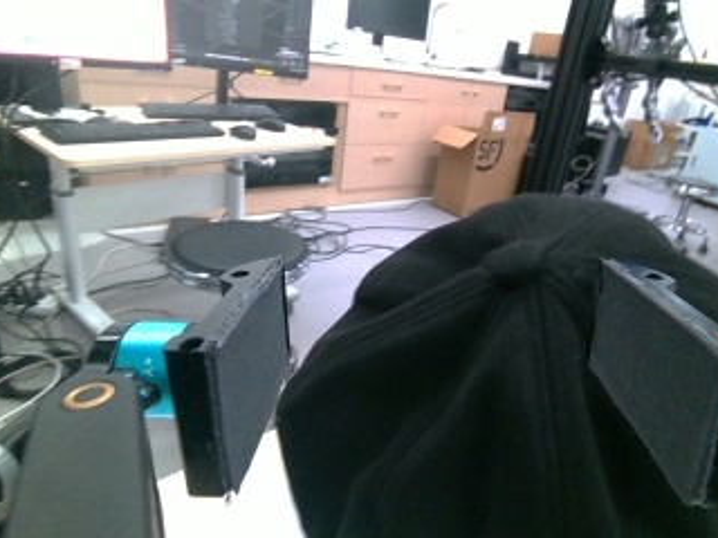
Between the spot at [28, 187] and the spot at [537, 362], how far is it? Answer in m. I get 2.65 m.
I'd like the distance from the camera to the spot at [597, 240]. Answer in m. Around 0.17 m.
Which sits further from the lens, the spot at [537, 362] or the spot at [391, 160]? The spot at [391, 160], it's more distant.
